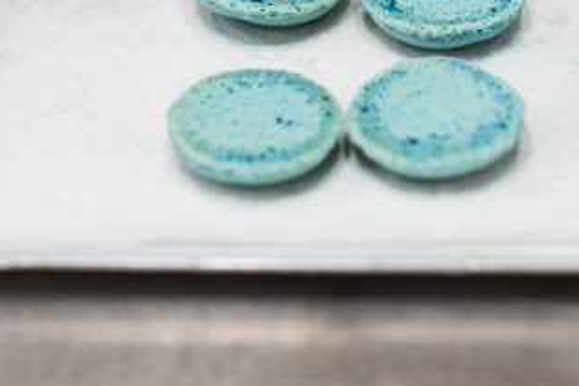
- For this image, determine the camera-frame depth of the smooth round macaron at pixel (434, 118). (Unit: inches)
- approx. 21.3 inches
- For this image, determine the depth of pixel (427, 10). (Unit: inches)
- approx. 22.7 inches
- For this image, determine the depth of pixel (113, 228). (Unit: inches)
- approx. 20.7 inches
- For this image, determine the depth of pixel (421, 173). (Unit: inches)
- approx. 20.9 inches
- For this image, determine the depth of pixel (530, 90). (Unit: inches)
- approx. 22.2 inches
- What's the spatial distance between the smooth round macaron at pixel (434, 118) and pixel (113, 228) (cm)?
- approx. 8.7 centimeters
